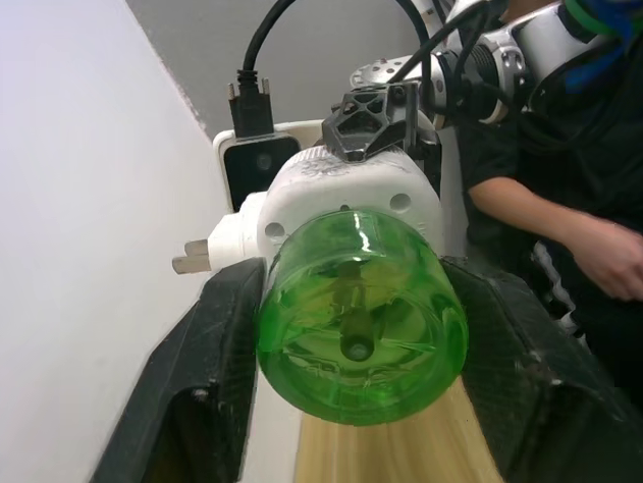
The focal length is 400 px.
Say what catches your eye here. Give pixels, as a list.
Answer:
- person [566, 199]

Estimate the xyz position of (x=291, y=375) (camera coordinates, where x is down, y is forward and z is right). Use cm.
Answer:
(2.8, 8.5, -0.6)

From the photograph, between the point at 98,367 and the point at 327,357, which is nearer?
the point at 327,357

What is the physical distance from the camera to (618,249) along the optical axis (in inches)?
23.97

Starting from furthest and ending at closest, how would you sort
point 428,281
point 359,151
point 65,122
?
1. point 65,122
2. point 359,151
3. point 428,281

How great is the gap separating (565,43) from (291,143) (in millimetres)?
212

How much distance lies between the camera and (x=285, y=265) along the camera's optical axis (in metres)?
0.085

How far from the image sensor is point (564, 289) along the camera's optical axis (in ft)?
2.587

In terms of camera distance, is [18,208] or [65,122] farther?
[65,122]

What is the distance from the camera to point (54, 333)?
0.260 meters

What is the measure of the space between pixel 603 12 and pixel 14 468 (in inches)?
16.98

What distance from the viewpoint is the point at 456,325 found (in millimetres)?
76

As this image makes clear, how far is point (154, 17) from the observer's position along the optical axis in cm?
59.1

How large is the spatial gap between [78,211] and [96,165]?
71 mm

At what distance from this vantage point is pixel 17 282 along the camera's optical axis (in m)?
0.253

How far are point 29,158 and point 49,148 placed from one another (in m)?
0.030

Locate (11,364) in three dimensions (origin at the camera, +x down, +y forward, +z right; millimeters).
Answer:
(70, 227, -175)

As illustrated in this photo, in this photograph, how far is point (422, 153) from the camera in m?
0.176
